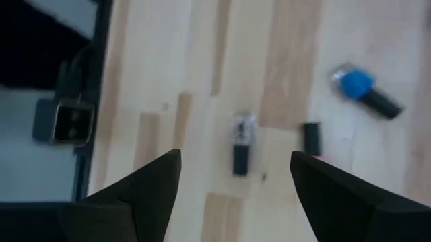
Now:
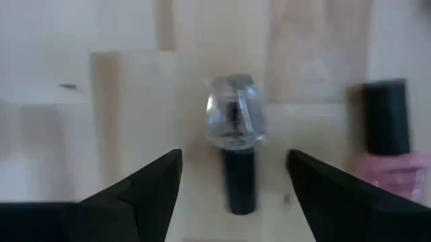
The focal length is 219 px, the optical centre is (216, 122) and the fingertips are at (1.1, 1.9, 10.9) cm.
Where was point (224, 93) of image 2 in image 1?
[238, 119]
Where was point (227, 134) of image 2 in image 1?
[237, 137]
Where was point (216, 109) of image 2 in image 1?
[233, 126]
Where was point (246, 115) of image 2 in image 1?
[247, 129]
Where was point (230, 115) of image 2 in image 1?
[239, 129]
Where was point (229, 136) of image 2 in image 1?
[237, 138]
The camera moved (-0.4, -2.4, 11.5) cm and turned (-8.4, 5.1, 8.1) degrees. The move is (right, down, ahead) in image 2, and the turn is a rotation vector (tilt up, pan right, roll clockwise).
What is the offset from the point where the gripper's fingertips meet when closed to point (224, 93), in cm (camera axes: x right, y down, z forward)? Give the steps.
In image 1: (238, 119)
Lens distortion: small
Corrected for the turn = (238, 119) rotated by (8.4, -5.1, -8.1) degrees = (216, 85)
Disparity in x = 216 - 224 = -8 px, too small to triangulate
Depth by eye ≈ 9.9 cm
Right of the camera = (x - centre x) · depth / focal length = (224 - 216) · 9.9 / 219 = 0.4 cm
Down from the camera = (y - centre y) · depth / focal length = (93 - 122) · 9.9 / 219 = -1.3 cm
From the fingertips = (right, down, depth) - fingertips = (0.4, -1.3, 9.9) - (1.1, 1.9, 10.9) = (-0.7, -3.2, -1.0) cm
Between the fingers? no
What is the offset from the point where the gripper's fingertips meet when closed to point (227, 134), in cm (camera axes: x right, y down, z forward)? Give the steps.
In image 1: (237, 137)
Lens distortion: small
Corrected for the turn = (237, 137) rotated by (8.4, -5.1, -8.1) degrees = (217, 103)
Disparity in y = 103 - 134 = -31 px
Pixels from centre = 103 - 122 = -19 px
Depth = (focal length · move down - pixels from centre · move ahead) / disparity = (219 · (-2.4) - (-19) · 11.5) / (-31) = (-525.6 - (-218.5)) / (-31) = -307.1 / (-31) = 9.9 cm
Right of the camera = (x - centre x) · depth / focal length = (227 - 216) · 9.9 / 219 = 0.5 cm
Down from the camera = (y - centre y) · depth / focal length = (134 - 122) · 9.9 / 219 = 0.5 cm
From the fingertips = (right, down, depth) - fingertips = (0.5, 0.5, 9.9) - (1.1, 1.9, 10.9) = (-0.6, -1.4, -1.0) cm
Between the fingers? maybe
